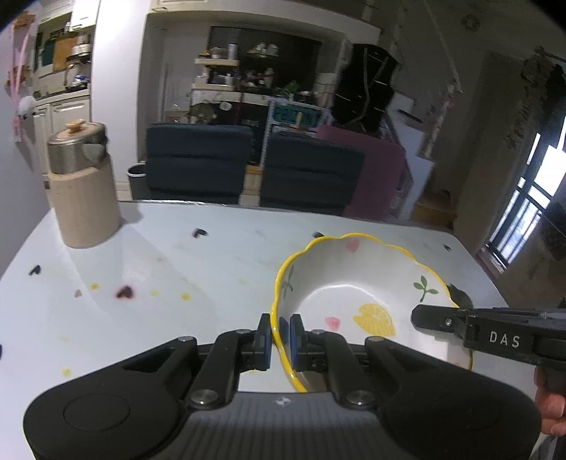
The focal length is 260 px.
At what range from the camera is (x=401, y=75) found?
4.859 ft

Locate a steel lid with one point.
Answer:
(66, 154)

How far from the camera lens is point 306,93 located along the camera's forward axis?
1.717 m

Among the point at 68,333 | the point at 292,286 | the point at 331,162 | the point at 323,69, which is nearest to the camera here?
the point at 292,286

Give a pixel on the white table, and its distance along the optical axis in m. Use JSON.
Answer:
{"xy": [177, 269], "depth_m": 0.410}

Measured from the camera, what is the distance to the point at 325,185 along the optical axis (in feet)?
3.115

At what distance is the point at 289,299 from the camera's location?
17.6 cm

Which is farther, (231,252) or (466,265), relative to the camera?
(466,265)

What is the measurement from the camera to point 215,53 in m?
1.401

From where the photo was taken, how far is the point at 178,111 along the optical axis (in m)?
1.831

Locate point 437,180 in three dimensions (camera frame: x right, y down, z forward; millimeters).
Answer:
(1696, -857, 2449)

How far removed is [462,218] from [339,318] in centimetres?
288.1

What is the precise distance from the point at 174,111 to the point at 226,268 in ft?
6.673

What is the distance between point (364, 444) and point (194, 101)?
2047 millimetres

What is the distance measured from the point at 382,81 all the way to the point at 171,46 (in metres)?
1.662

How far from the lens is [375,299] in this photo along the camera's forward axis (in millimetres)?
212

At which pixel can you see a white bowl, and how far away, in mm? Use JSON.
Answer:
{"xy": [357, 283], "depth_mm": 212}

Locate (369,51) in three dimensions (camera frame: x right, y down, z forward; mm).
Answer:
(599, -1442, 1345)

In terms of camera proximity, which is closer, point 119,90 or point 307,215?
point 307,215

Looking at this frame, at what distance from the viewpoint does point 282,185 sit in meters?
0.918
